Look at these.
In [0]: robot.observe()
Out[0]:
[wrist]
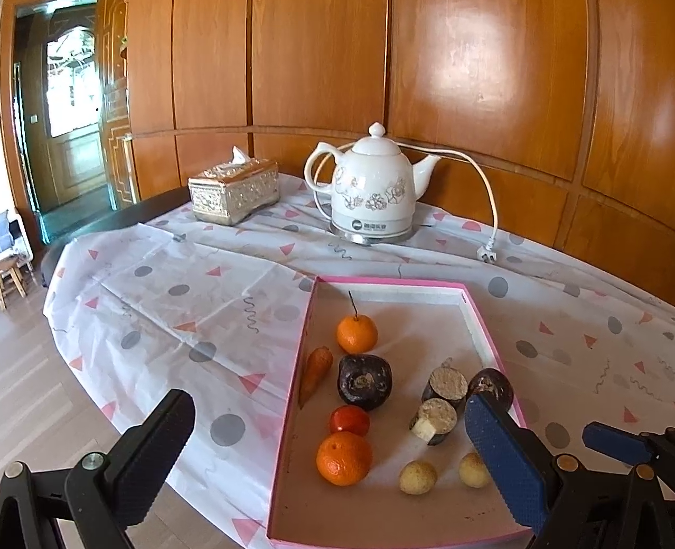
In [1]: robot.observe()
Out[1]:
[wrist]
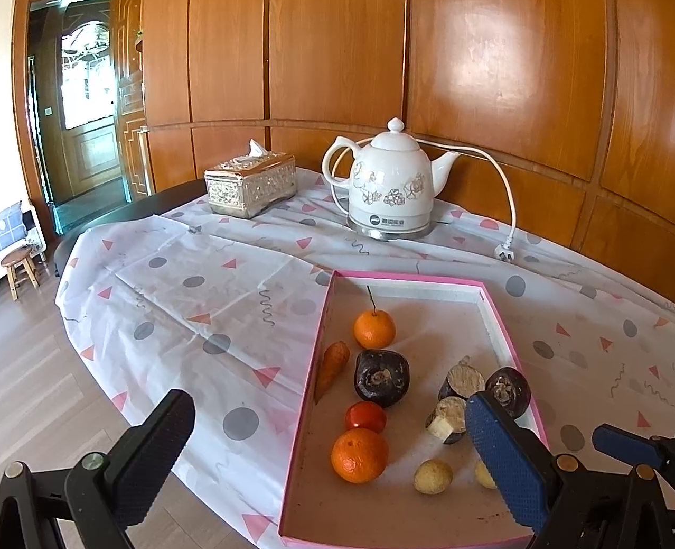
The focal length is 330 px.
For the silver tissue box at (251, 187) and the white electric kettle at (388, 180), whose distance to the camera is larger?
The silver tissue box.

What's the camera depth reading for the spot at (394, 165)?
486 mm.

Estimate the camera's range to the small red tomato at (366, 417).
221 mm.

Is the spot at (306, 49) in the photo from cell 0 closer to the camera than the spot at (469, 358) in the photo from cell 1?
Nope.

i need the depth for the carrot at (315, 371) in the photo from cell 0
277 mm.

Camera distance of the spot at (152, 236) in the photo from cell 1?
546 mm.

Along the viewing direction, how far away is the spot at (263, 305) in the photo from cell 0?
388 mm.

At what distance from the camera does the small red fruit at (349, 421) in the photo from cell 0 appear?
224 mm.

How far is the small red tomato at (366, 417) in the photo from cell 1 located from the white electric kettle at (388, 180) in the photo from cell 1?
372 mm.

